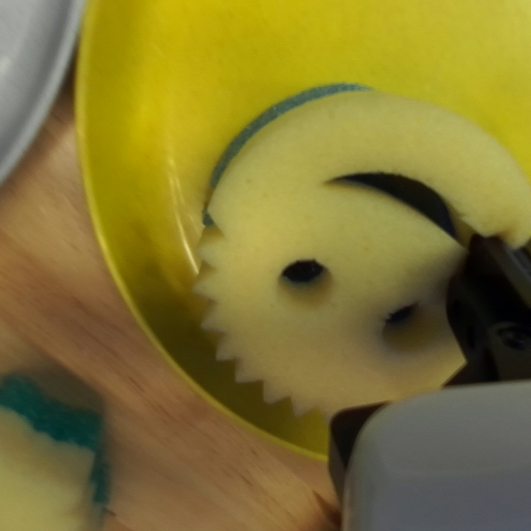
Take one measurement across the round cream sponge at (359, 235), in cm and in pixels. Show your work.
Real size ~ 10.0 cm
Edge pixels: (272, 401), (429, 104)
Size in the image = sqrt((429 - 272)**2 + (401 - 104)**2) = 336 px
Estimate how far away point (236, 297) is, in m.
0.151
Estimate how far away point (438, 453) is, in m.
0.070
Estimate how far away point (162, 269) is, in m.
0.172
